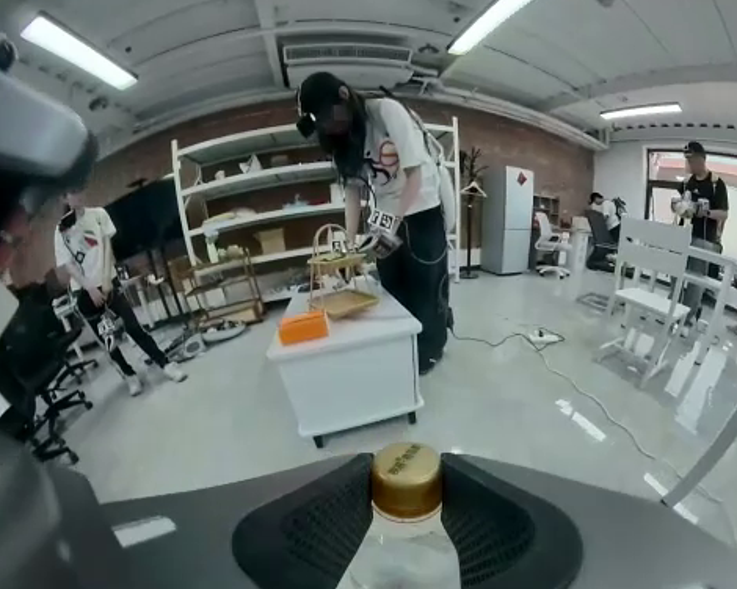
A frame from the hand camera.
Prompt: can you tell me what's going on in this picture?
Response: a gripper holds a capped bottle in a bright workroom while someone in a cap works with a woven basket on a white table and other people are around the room.

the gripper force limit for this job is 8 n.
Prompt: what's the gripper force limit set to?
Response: it's 8 n.

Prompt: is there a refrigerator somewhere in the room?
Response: yes, there's a pale fridge standing near the back wall.

Prompt: Of the two, the person at (x=378, y=182) and the spot at pixel (x=486, y=245), which one is farther back? Return JSON.
Response: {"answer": "spot at pixel (x=486, y=245)"}

Prompt: I want to know how far the spot at pixel (x=551, y=317) is from the camera. (in feet) Return JSON.
Response: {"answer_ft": 5.3}

Prompt: Nearer to camera: the spot at pixel (x=392, y=224), or the spot at pixel (x=588, y=309)? Return JSON.
Response: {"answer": "spot at pixel (x=392, y=224)"}

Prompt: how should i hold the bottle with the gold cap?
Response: keep a gentle but steady grip around the neck so it doesn't slip or get squashed.

Prompt: Is the spot at pixel (x=590, y=390) or the spot at pixel (x=297, y=243) the nearer one? Return JSON.
Response: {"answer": "spot at pixel (x=590, y=390)"}

